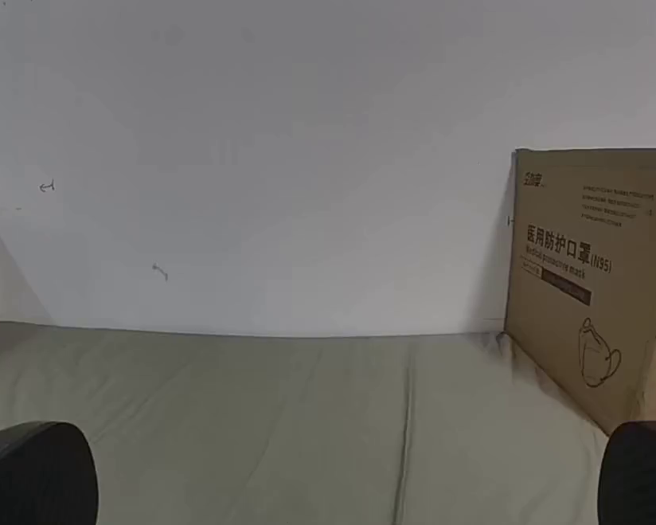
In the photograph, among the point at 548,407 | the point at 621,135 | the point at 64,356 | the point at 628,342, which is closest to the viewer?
the point at 628,342

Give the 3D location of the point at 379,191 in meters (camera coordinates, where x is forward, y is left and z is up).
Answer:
(1.114, -0.128, 0.176)

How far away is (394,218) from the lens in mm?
1130

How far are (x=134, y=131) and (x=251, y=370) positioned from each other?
0.662 m

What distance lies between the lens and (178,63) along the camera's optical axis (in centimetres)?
102.4

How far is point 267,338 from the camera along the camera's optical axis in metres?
1.148

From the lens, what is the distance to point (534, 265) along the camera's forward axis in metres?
1.022

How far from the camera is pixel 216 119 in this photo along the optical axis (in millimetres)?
1060

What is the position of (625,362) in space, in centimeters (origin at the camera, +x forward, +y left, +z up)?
(65.2, -50.1, -18.2)

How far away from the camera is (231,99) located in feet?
3.445

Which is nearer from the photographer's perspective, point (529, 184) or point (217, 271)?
point (529, 184)

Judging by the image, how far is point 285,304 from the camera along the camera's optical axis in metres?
1.170

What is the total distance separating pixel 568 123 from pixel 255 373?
1025mm

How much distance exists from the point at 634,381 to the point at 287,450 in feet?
1.889

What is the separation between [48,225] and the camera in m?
1.103

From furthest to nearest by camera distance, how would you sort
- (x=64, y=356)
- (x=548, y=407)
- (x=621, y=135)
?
(x=621, y=135) → (x=64, y=356) → (x=548, y=407)

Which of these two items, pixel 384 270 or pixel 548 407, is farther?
pixel 384 270

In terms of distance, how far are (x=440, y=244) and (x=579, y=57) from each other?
2.176ft

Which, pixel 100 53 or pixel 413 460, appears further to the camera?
pixel 100 53

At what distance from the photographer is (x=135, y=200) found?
3.598 ft

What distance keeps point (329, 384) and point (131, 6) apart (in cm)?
104.8

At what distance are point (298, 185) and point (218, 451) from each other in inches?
26.07

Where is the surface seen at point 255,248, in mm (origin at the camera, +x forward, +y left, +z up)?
(1135, 182, 35)
